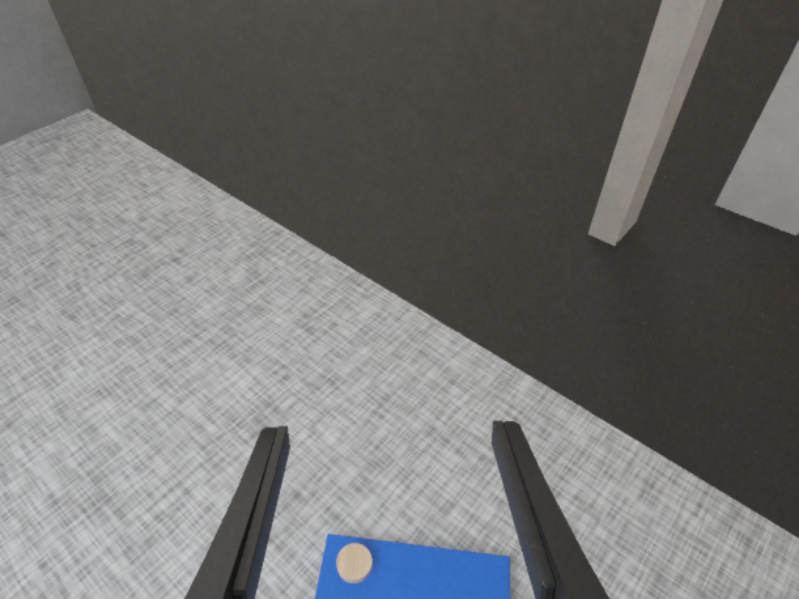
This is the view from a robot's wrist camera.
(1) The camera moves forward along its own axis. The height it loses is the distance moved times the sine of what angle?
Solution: approx. 47°
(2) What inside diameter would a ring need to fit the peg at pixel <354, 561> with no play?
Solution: approx. 2.6 centimetres
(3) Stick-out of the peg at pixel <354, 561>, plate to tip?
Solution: approx. 0.7 centimetres
